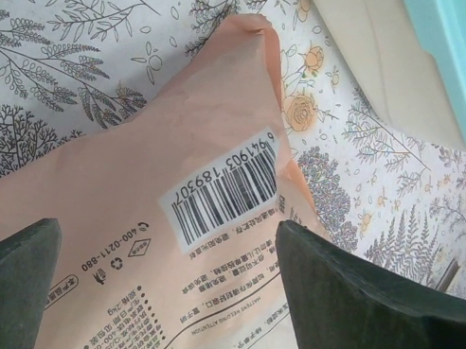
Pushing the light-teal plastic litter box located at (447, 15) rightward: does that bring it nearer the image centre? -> no
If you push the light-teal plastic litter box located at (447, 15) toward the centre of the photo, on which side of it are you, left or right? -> right
